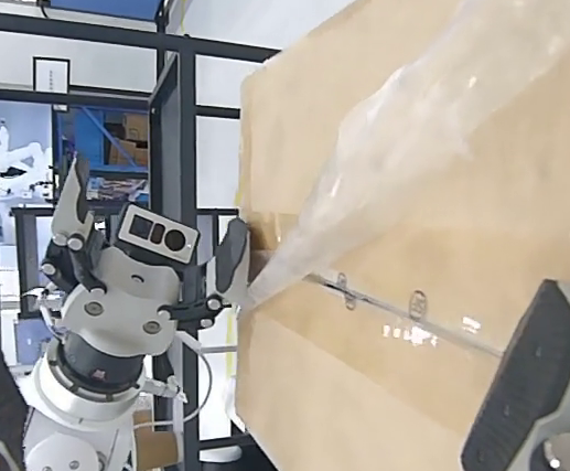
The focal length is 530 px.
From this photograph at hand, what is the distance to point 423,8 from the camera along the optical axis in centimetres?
17.2

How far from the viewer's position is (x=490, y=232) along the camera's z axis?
0.15m

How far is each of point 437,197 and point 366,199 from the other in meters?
0.04

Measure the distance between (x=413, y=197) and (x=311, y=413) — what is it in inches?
5.43

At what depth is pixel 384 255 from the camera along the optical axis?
0.20 meters

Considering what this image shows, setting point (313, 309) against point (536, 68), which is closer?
point (536, 68)

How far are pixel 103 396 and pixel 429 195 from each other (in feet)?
0.95

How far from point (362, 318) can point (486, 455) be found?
124 mm

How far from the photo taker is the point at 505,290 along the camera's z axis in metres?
0.14

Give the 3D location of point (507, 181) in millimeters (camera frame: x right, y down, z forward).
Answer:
(59, -13, 145)

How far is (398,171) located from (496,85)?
4.3 centimetres

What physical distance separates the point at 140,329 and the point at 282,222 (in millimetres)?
123

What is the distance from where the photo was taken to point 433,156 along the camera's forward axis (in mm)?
166

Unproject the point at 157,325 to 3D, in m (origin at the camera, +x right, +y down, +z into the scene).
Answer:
(-0.088, 0.063, 0.348)

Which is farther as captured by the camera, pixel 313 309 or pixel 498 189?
pixel 313 309

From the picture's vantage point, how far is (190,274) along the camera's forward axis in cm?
35.6

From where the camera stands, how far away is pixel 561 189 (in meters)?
0.13

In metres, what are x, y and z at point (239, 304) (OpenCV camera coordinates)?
(-0.032, 0.048, 0.339)

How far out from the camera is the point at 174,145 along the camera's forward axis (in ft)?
2.78

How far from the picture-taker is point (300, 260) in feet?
0.86
